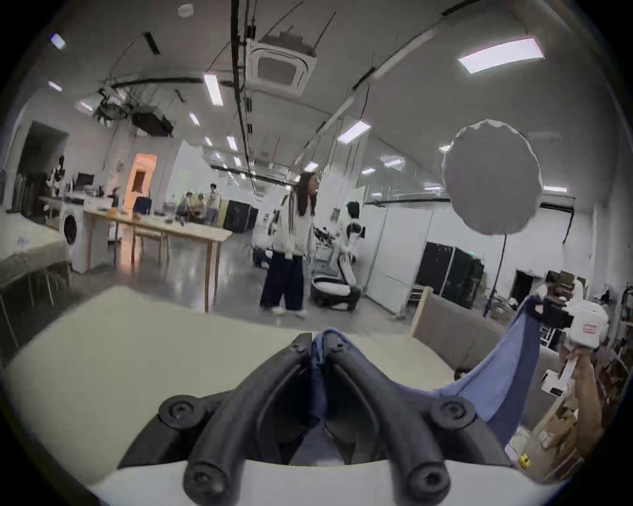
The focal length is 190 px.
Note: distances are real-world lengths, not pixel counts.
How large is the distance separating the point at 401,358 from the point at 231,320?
3.097ft

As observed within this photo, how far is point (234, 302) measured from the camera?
6.620ft

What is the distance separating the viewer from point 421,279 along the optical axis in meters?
4.012

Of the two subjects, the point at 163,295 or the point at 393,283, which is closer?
the point at 163,295

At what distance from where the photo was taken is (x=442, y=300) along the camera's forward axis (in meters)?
1.019

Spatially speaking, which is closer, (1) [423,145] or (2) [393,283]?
(2) [393,283]

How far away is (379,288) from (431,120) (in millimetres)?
4858

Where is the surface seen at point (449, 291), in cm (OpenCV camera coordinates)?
(299.5, 85.0, 348.3)

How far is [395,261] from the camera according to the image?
2.998 metres

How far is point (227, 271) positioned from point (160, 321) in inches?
97.93

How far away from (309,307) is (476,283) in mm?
4474

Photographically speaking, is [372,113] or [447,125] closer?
[447,125]

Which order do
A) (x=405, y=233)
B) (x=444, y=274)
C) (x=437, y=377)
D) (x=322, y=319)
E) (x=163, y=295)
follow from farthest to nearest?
1. (x=444, y=274)
2. (x=405, y=233)
3. (x=322, y=319)
4. (x=163, y=295)
5. (x=437, y=377)

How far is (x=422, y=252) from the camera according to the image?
100.29 inches

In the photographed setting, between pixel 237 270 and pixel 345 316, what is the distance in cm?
198.9

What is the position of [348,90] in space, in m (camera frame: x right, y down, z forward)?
(0.815, -4.231, 3.592)

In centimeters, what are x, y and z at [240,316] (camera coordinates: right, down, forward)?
(-78.7, 64.9, 176.5)

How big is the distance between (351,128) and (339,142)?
236.9 centimetres

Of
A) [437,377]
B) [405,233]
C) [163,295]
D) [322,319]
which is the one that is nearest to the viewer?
[437,377]

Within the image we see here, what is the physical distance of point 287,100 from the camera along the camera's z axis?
4653mm

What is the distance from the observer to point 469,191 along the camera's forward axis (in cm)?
103.7

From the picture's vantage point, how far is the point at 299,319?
6.751ft

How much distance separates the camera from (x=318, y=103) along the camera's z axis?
179.26 inches
